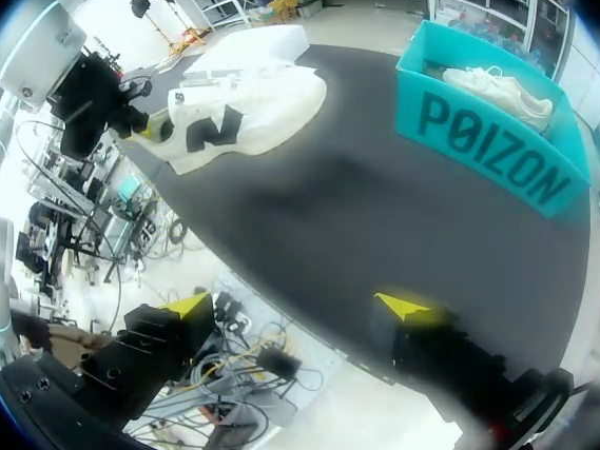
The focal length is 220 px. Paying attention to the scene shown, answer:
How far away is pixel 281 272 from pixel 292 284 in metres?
0.03

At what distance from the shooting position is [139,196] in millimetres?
1677

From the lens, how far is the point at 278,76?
0.23 metres

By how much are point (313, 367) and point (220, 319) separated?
0.52 meters

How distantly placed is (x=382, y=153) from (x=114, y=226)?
6.604 ft

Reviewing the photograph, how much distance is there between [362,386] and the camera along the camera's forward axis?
849 millimetres

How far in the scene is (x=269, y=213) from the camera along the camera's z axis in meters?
0.42

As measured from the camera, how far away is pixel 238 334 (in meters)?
1.00

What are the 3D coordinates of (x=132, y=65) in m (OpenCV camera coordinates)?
(-3.220, -3.024, 2.499)

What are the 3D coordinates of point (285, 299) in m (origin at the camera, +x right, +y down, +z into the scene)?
(-0.025, 0.126, 0.360)

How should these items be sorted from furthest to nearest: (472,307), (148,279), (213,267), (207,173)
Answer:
(148,279)
(213,267)
(207,173)
(472,307)

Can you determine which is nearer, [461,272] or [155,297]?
[461,272]

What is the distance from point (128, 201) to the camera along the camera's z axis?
1676 millimetres

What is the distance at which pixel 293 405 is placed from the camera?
2.681ft

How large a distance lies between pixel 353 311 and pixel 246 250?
22.2cm

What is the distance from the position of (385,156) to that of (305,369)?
95.2cm

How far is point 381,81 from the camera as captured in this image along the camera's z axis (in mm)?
447

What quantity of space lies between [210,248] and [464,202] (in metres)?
0.50

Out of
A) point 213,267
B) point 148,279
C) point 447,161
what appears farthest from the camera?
point 148,279

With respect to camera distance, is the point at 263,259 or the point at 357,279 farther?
the point at 263,259

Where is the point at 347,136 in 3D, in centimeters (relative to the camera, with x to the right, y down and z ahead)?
(9.7, -17.9, 42.1)

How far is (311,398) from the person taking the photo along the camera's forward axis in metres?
0.82

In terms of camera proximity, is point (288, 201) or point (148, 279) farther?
point (148, 279)
